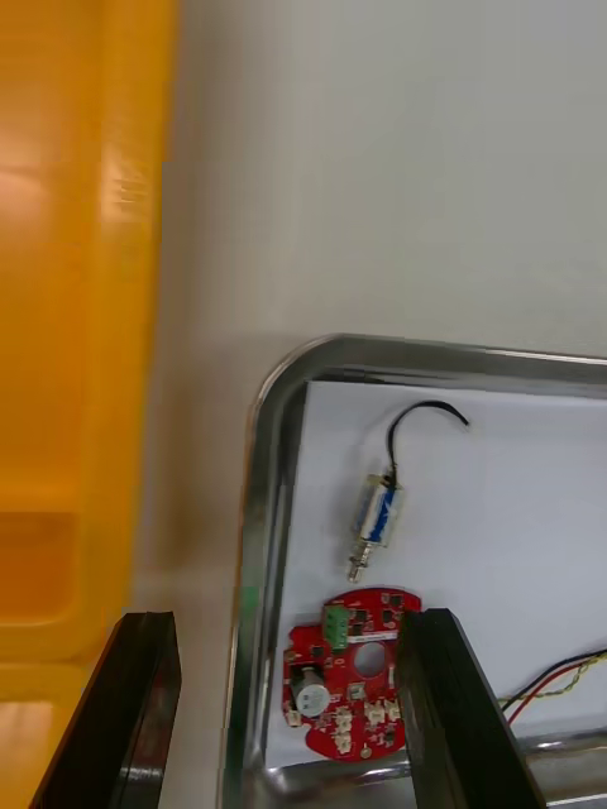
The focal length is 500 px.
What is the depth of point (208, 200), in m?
0.202
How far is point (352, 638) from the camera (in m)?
0.249
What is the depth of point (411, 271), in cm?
22.6
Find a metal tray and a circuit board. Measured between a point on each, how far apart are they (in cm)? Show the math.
Metal tray: pixel (565, 767), depth ≈ 29.1 cm
Circuit board: pixel (344, 678), depth ≈ 25.0 cm
Difference in the image plane ≈ 15.6 cm
Depth difference = 29.1 - 25.0 = 4.1 cm
Distance = √(difference in the image plane² + depth difference²) = √(15.6² + 4.1²) = 16.1 cm
